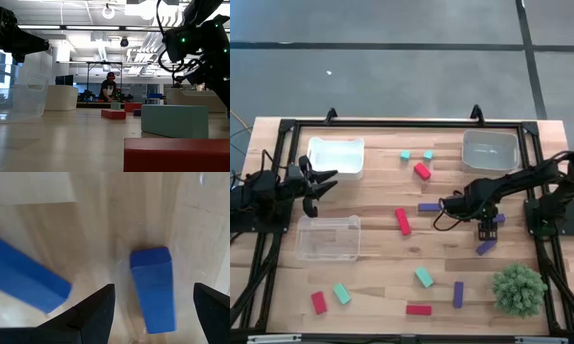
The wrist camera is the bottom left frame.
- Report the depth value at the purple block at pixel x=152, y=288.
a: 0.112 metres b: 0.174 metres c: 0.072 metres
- a
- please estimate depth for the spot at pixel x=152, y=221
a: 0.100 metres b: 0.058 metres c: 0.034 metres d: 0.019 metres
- a
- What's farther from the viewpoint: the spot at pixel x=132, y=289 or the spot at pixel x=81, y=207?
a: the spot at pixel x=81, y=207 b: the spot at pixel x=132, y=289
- b
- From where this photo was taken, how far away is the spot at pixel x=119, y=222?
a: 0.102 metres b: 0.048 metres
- a
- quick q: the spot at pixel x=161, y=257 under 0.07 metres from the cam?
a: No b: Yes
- a
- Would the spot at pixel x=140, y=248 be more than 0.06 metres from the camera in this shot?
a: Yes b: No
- a
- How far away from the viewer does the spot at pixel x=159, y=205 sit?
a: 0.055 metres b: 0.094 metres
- b
